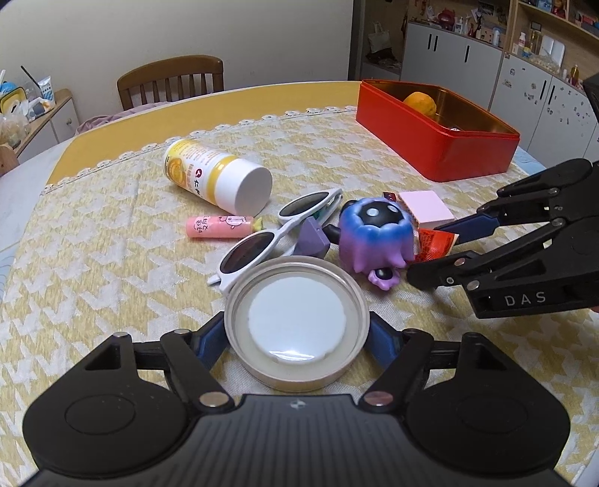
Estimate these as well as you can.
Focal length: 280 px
the depth at the spot at pixel (238, 237)?
around 208 millimeters
If you measured from the camera, would the spot at pixel (140, 234) or the spot at pixel (377, 365) be closer?
the spot at pixel (377, 365)
Which is nearer to us in this shot, the spot at pixel (224, 398) or the spot at pixel (445, 123)?
the spot at pixel (224, 398)
Length of the straight line joining the spot at pixel (224, 398) and the spot at pixel (377, 467)?
around 40 millimeters
Which one's nearer, the spot at pixel (377, 467) or the spot at pixel (306, 279)?
the spot at pixel (377, 467)
